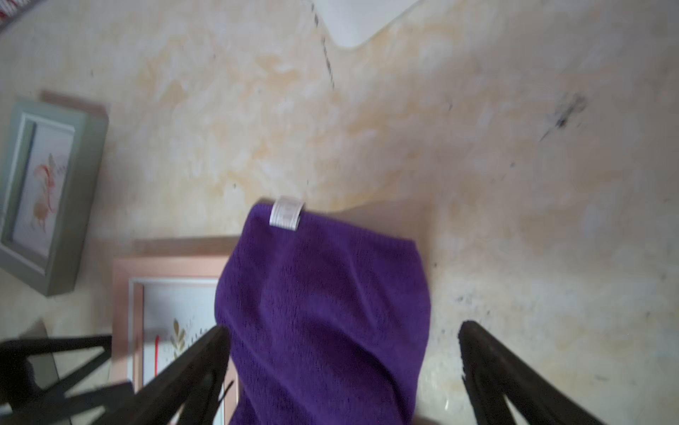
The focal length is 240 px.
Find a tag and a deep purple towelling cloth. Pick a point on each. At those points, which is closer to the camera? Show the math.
Tag: at (286, 210), depth ≈ 19.3 cm
Deep purple towelling cloth: at (321, 301), depth ≈ 14.6 cm
Comparison: 14.6 < 19.3
Answer: deep purple towelling cloth
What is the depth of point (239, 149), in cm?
21.8
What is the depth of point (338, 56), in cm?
19.3
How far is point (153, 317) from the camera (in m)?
0.223
